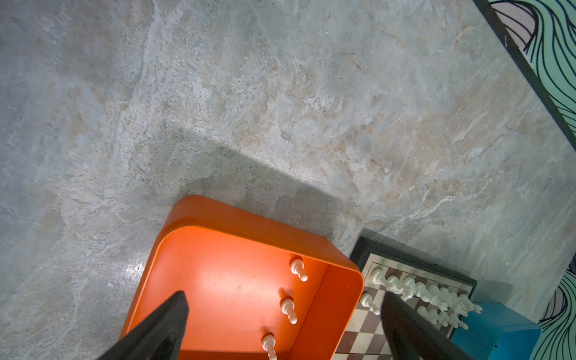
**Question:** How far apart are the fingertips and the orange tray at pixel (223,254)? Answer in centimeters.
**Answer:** 12.1

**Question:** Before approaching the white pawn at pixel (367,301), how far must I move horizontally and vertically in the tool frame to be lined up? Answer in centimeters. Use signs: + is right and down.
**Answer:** 10.6, 14.8

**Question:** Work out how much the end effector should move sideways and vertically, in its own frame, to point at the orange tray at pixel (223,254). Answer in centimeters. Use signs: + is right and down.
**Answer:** -5.8, 5.8

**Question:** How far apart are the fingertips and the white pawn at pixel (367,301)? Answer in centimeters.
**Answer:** 20.9

